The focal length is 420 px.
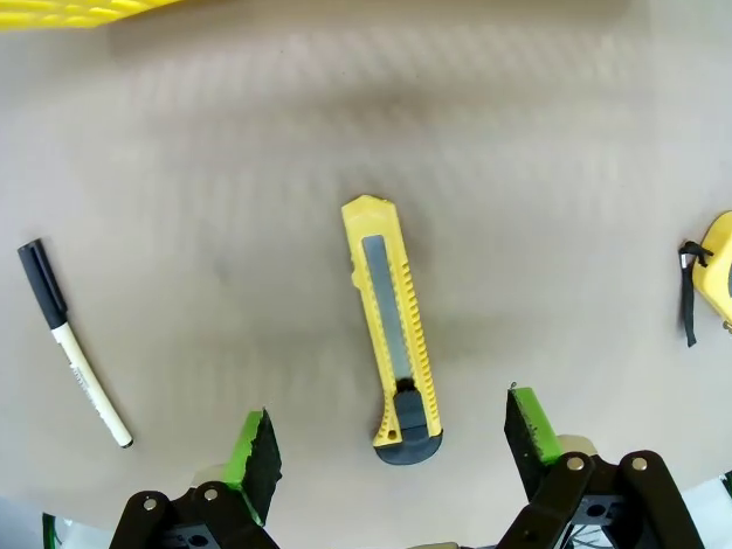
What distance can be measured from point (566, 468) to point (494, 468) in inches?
6.53

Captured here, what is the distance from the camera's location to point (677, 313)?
198mm

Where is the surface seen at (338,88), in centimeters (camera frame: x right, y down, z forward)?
(-1.1, -7.8, 16.5)

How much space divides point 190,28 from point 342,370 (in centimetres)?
17.9

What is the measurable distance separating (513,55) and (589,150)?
56mm

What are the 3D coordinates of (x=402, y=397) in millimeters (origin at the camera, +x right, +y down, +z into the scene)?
(18, 59, 198)

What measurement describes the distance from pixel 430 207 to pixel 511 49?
0.261 feet

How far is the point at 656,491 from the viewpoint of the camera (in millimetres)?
72

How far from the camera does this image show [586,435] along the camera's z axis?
0.225 m

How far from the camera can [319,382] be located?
210mm

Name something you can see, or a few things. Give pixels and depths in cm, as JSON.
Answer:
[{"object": "ribbed yellow-and-black utility knife", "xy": [393, 326], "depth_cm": 19.1}]

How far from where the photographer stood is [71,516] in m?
0.267

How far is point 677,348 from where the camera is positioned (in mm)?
206

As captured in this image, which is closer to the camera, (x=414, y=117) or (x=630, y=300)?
(x=414, y=117)

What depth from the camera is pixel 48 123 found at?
0.542 feet

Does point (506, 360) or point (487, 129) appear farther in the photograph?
point (506, 360)

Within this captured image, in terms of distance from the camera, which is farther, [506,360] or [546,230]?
[506,360]

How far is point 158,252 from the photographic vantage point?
0.617 feet
